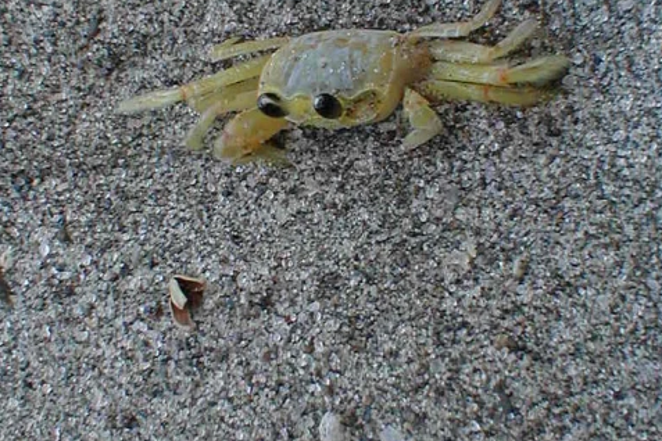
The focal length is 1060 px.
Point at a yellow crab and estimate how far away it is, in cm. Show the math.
Location: (355, 83)
Endpoints: (118, 108), (564, 58)
Size in pixels = sqrt((564 - 118)^2 + (108 - 58)^2) = 449 px
Physical size: about 5.5 cm
Depth = focal length * physical size / size in pixels = 1060 * 5.5 / 449 = 13.0 cm
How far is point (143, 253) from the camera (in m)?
0.138
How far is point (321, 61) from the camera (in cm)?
13.0
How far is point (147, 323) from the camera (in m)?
0.134
